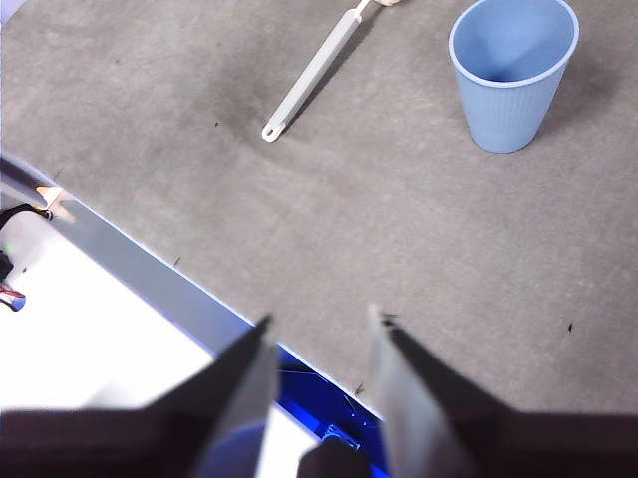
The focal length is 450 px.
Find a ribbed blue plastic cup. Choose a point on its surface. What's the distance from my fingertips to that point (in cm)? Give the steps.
Where the fingertips would meet: pixel (326, 324), depth ≈ 13.4 cm
Ribbed blue plastic cup: pixel (512, 47), depth ≈ 34.7 cm
Forward = object depth - fingertip depth = 34.7 - 13.4 = 21.3 cm
Right of the fingertips ≈ 14.3 cm
Down from the fingertips ≈ -17.2 cm
Distance = √(forward² + right² + down²) = √(21.3² + 14.3² + (-17.2)²) = 30.9 cm
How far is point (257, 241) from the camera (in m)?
0.429
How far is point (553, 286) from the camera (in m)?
0.344
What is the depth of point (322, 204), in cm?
42.5
